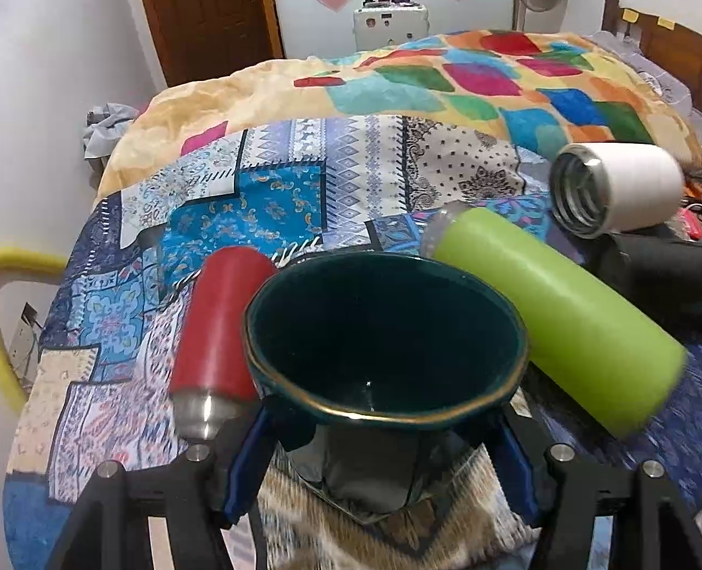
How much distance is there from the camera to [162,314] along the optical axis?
0.262 metres

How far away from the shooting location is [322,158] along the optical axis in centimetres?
41.8

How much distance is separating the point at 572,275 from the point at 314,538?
196 millimetres

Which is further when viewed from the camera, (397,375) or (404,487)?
(397,375)

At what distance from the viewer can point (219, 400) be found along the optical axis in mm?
151

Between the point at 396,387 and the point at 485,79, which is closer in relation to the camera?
the point at 396,387

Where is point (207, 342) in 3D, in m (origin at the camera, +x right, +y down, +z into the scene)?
(-0.078, 0.030, 0.169)

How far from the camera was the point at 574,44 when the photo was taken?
2.406 feet

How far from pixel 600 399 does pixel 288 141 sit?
439 mm

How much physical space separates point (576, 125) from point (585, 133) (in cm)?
2.4

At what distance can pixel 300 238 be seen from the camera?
41.5 cm

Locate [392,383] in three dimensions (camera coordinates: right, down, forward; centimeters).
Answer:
(1.7, 4.1, 13.6)

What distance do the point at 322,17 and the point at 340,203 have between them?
174.5cm

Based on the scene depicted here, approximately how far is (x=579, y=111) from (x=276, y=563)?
852 millimetres

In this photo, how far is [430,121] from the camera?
44.9cm

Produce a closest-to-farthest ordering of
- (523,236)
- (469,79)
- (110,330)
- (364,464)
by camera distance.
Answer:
(364,464), (523,236), (110,330), (469,79)

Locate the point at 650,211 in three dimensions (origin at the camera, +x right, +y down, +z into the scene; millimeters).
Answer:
(253, -67, 198)

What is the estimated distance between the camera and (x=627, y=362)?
0.381 ft

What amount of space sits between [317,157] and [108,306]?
38.0cm

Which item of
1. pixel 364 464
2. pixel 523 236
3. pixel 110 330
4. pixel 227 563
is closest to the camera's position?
pixel 227 563

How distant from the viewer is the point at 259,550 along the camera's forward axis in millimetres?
137

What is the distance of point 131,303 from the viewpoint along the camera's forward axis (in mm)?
413

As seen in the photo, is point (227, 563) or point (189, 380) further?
point (189, 380)
